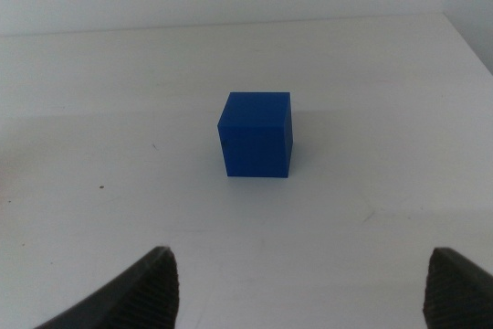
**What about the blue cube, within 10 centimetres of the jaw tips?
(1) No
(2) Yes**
1

